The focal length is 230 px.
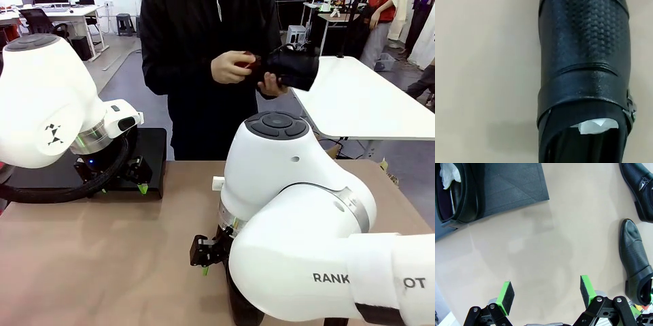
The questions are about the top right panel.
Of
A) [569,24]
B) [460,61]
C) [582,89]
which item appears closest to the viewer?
[582,89]

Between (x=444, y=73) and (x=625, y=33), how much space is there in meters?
0.190

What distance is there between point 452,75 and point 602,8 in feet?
0.553

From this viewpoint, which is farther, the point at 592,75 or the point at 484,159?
the point at 484,159

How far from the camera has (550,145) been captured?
0.161m

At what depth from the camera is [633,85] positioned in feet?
0.783

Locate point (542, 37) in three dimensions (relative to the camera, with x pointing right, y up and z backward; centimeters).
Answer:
(-0.1, 3.9, -20.4)

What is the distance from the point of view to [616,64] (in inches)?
6.61

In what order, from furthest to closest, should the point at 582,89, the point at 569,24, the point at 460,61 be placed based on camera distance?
1. the point at 460,61
2. the point at 569,24
3. the point at 582,89

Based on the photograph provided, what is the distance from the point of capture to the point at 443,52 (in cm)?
23.9

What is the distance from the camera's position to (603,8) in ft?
0.594

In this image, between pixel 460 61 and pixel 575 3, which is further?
pixel 460 61

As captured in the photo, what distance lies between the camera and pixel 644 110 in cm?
24.2

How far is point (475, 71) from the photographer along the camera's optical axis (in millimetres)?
241

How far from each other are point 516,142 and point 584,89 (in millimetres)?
132

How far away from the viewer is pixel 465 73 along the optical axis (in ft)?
0.793

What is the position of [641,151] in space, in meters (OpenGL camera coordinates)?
(0.116, -0.078, -0.249)

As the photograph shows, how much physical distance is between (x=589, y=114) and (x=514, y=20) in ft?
0.439

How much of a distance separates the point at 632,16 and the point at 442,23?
0.202 m

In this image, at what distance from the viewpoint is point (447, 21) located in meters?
0.234

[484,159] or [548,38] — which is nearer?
[548,38]

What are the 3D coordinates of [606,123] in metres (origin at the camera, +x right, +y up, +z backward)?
(0.042, -0.027, -0.150)

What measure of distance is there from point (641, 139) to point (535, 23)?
173 mm
